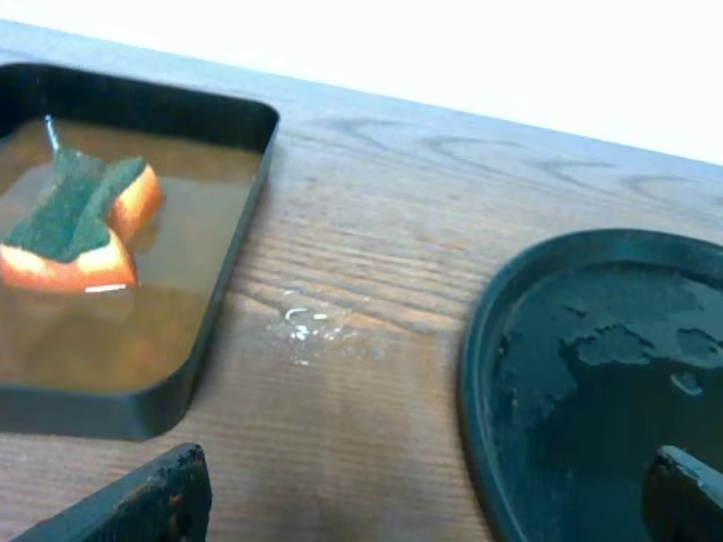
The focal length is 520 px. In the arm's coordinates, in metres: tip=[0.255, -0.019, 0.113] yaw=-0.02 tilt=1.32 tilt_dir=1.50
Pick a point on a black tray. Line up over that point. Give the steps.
Black tray: pixel (18, 93)
Going straight down, the gripper lands: below the image
Offset right in the image: about -0.269 m
Offset up in the image: about 0.307 m
Image right, in the arm's axes = (cos(yaw), sin(yaw)) = (cos(-0.02), sin(-0.02)) = (1.000, -0.020)
Image up, in the arm's axes = (-sin(yaw), cos(yaw)) = (0.020, 1.000)
Move = offset right * image right + offset up * image up = -0.269 * (1.000, -0.020) + 0.307 * (0.020, 1.000) = (-0.263, 0.312) m
Goal = tip + move = (0.255, -0.019) + (-0.263, 0.312) = (-0.008, 0.293) m
Distance to move = sqrt((-0.263)^2 + 0.312^2) = 0.408 m
Lined up to begin with (within 0.02 m)? 0.408 >= 0.02, so no
